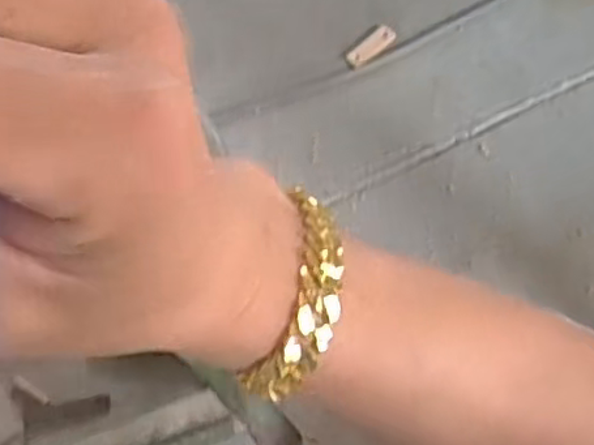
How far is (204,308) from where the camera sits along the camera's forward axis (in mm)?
167

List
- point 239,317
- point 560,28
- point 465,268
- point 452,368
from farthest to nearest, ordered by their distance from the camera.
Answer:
point 560,28 > point 465,268 > point 452,368 > point 239,317

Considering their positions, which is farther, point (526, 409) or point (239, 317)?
point (526, 409)

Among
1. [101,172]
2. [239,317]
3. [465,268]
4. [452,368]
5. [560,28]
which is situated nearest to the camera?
[101,172]

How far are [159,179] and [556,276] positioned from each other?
89.5 cm

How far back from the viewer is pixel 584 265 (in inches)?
37.18

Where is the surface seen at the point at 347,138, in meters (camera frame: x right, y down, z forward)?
(0.069, -0.116, 1.063)

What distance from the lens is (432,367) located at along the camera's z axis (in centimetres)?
20.2

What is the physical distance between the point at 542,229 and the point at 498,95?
210mm

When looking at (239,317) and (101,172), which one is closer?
(101,172)

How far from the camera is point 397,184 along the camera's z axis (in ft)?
3.386

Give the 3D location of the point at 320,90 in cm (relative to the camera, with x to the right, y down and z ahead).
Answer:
(3.3, -19.1, 110.9)

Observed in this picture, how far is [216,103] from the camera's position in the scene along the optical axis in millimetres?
1136

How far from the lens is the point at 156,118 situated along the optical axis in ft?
0.374

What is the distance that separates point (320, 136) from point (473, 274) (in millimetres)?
280

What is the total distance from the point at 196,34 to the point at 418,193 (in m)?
0.435

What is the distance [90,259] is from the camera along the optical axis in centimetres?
12.7

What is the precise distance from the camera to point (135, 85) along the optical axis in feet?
0.365

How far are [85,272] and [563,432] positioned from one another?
152 mm

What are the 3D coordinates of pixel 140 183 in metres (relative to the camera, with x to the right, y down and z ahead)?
(-0.024, -0.006, 0.116)

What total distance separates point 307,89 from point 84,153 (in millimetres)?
1027

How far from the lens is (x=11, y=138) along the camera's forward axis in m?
0.100

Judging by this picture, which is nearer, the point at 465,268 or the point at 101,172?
the point at 101,172
